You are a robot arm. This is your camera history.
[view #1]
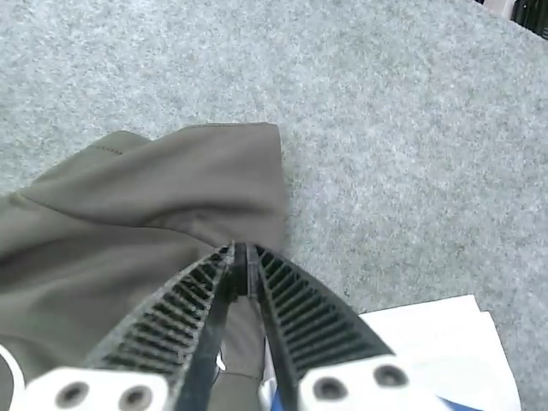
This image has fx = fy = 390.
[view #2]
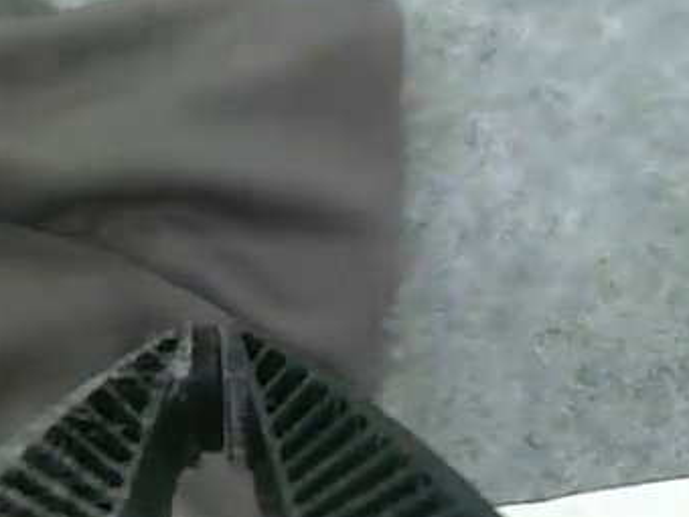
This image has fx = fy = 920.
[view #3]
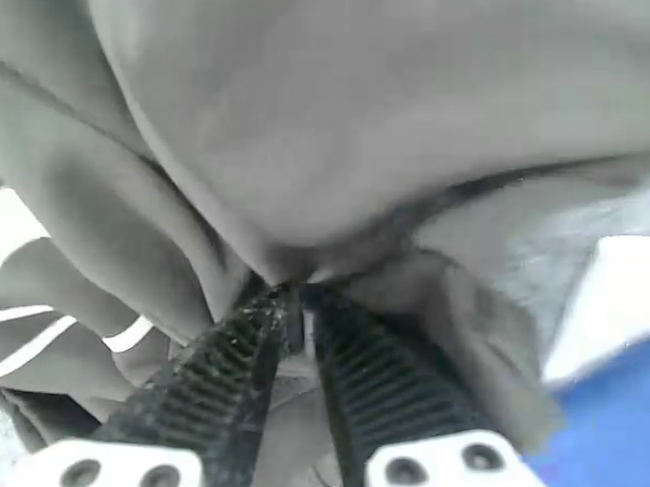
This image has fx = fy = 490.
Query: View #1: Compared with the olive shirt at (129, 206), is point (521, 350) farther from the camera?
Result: yes
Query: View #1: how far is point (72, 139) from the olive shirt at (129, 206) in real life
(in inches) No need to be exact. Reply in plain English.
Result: The Euclidean distance from the olive shirt at (129, 206) to point (72, 139) measures 2 in.
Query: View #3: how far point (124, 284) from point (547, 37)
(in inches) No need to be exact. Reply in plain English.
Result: Point (124, 284) and point (547, 37) sit about 5 in from each other.
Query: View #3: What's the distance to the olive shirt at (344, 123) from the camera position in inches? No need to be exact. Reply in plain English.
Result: The depth of the olive shirt at (344, 123) is 4 in.
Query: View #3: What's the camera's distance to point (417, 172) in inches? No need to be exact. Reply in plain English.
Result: The camera sees point (417, 172) at a depth of 4 in.
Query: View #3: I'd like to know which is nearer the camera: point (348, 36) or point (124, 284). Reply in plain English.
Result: Between point (348, 36) and point (124, 284), the one that comes first in depth is point (348, 36).
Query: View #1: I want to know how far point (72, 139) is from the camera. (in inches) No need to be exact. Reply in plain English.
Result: The depth of point (72, 139) is 8 in.
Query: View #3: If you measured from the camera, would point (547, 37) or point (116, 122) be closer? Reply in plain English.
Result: In the depth comparison of point (547, 37) and point (116, 122), the closer one is point (547, 37).
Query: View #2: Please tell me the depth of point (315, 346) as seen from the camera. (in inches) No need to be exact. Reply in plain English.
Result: The camera is separated from point (315, 346) by 7 in.
